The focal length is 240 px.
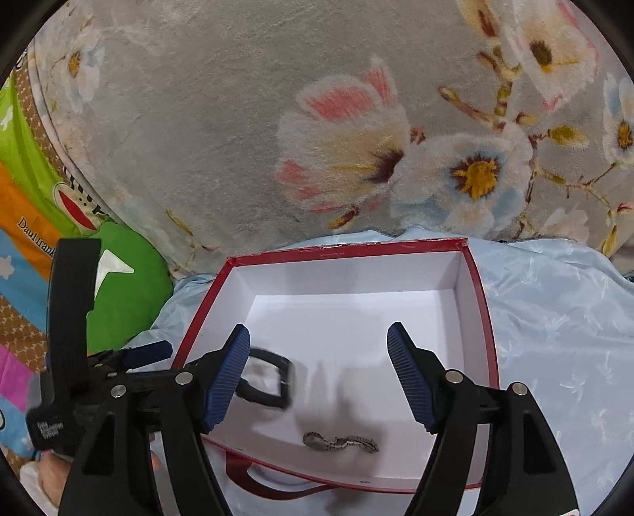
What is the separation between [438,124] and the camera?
0.21 meters

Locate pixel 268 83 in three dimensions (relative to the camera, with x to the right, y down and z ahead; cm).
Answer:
(-5.3, -19.3, 20.4)

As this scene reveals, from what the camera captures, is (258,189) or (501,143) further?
(258,189)

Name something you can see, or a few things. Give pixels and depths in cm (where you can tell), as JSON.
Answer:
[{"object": "red ribbon handle", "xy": [262, 482]}, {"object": "silver metal watch", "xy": [341, 441], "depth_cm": 20.7}, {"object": "grey floral blanket", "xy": [277, 119], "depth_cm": 23.9}, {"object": "colourful cartoon-print fabric", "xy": [24, 222]}]

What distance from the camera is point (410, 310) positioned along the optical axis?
0.990 ft

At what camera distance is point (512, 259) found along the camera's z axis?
26.9cm

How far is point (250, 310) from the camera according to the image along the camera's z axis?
38.8cm

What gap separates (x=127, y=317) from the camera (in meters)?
0.43

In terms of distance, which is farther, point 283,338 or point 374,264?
point 283,338

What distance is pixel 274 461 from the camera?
211 mm

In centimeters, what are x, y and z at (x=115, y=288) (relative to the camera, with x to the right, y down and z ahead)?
(-46.3, 5.0, 41.6)

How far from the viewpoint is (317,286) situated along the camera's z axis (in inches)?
13.81

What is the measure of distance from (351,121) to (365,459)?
1.168 ft

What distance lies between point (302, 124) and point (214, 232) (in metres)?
0.25

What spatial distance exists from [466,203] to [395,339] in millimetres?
268

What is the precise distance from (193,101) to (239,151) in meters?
0.09

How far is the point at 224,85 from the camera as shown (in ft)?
0.68

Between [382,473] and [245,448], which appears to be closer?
[382,473]
